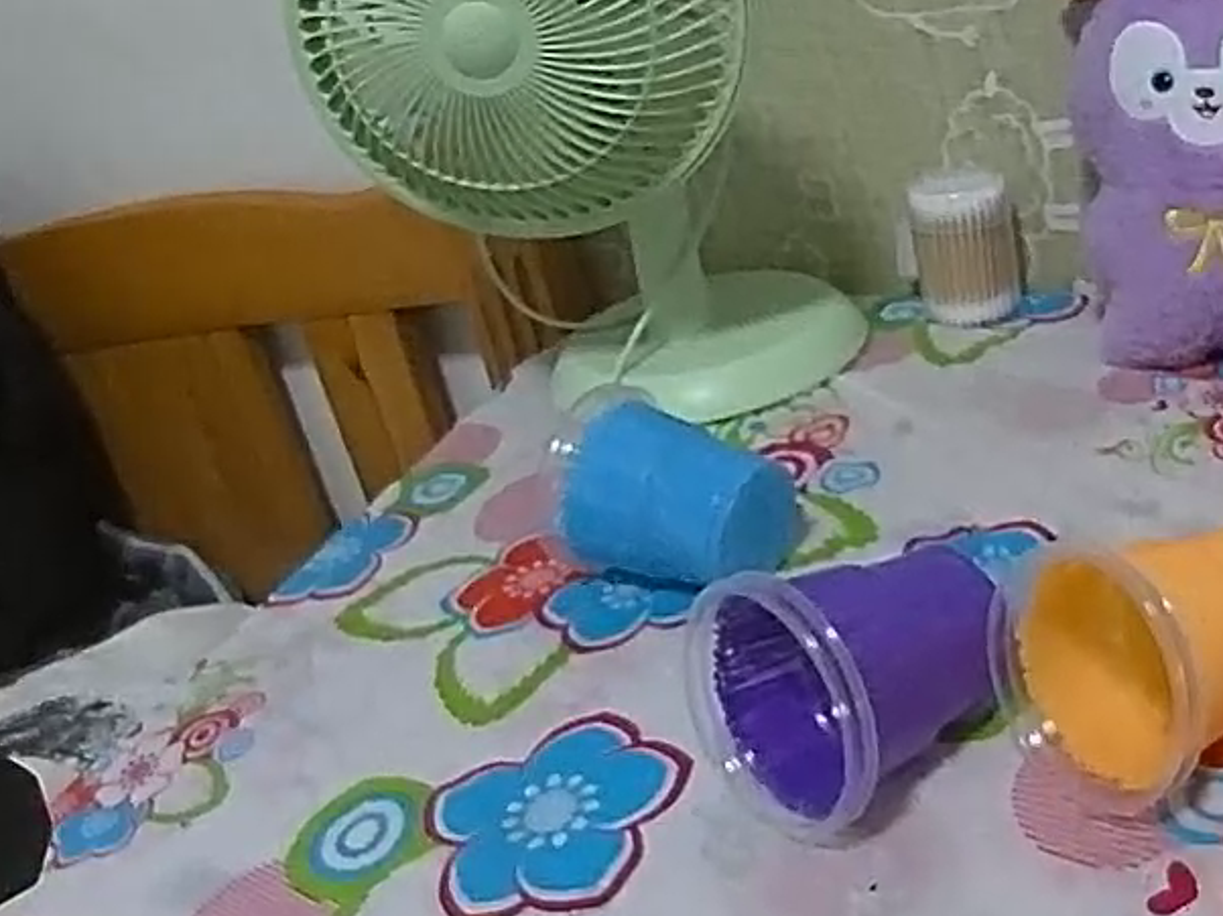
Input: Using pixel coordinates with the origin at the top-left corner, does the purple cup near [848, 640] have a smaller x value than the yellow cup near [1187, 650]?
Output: Yes
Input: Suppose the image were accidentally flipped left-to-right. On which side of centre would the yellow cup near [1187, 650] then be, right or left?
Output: Left
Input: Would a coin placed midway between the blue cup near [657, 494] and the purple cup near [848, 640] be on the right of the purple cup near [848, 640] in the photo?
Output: No
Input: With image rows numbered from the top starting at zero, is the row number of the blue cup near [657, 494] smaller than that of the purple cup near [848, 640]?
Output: Yes
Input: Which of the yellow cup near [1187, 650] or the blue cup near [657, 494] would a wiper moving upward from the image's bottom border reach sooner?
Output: The yellow cup
